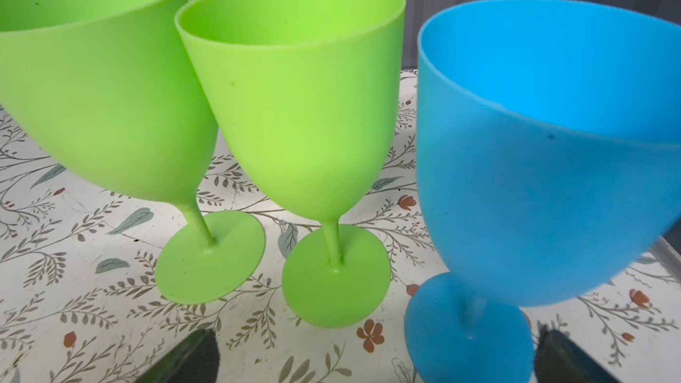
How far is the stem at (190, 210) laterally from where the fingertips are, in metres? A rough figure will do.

left 0.12

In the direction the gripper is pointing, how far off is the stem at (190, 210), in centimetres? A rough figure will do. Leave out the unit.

11

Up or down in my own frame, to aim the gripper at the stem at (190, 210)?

down

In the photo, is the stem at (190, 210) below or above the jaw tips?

above

